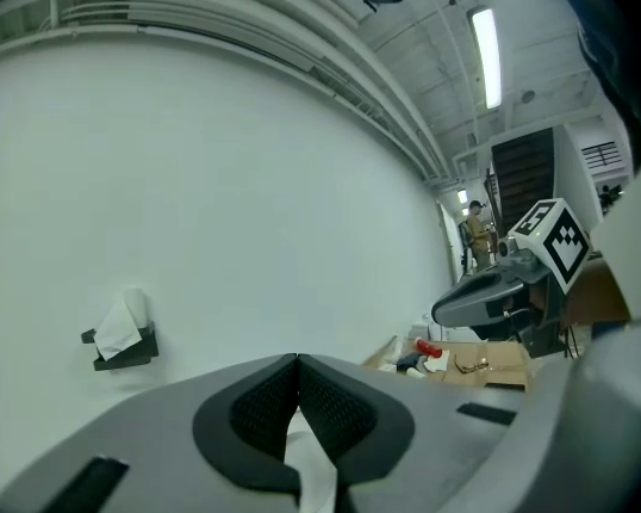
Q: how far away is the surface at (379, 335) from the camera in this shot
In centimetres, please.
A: about 106.9 cm
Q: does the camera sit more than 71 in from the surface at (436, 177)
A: yep
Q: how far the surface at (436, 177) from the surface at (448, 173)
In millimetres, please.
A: about 254 mm
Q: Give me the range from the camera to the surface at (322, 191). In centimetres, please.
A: about 93.0 cm
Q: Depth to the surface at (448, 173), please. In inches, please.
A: about 119.0 in
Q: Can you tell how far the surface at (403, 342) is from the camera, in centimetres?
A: about 108.2 cm
